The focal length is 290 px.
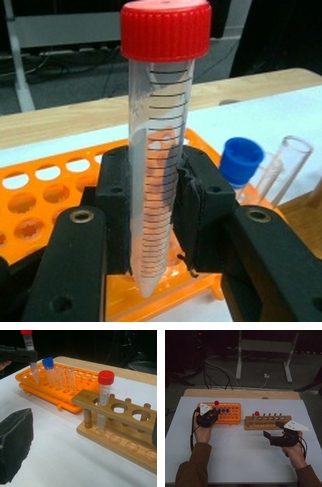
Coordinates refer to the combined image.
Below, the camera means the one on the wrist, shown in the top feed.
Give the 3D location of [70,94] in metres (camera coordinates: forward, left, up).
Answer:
(1.607, 0.516, 0.378)

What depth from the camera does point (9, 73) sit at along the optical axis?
172.3cm

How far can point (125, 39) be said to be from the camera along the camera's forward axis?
0.063 meters

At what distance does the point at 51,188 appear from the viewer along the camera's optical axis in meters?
0.191

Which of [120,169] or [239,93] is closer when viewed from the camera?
[120,169]

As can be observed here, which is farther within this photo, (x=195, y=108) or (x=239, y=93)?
(x=239, y=93)

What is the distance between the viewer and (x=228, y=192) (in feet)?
0.238

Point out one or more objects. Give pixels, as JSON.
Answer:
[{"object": "clear red-capped tube", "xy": [160, 154]}]

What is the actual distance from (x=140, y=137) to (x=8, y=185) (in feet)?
0.591

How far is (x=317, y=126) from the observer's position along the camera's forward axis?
0.401 m

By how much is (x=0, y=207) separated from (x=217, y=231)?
0.490 feet

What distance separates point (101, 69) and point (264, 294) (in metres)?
1.999

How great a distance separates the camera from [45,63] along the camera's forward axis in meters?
1.844

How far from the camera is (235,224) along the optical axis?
0.229 feet

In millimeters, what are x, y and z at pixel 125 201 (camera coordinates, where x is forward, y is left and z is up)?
(72, 9, -10)

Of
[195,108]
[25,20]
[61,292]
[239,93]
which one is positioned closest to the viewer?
[61,292]

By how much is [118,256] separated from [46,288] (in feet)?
0.108

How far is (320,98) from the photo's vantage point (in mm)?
469
